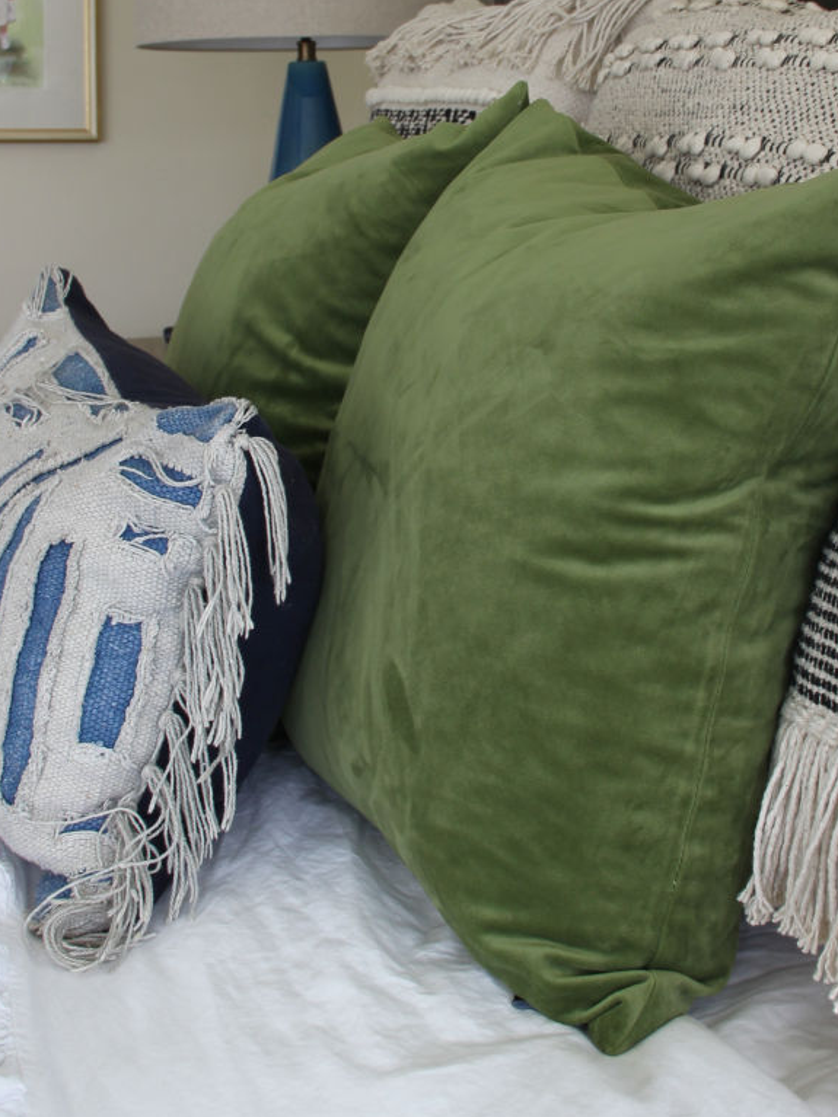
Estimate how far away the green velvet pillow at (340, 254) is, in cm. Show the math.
Endpoints: (523, 86), (307, 471)
True size ≈ 31.2 cm
Size in pixels = √((523 − 307)² + (471 − 86)²) = 441 px
Focal length ≈ 1630 px
Depth = focal length × true size / size in pixels = 1630 × 31.2 / 441 = 115.3 cm
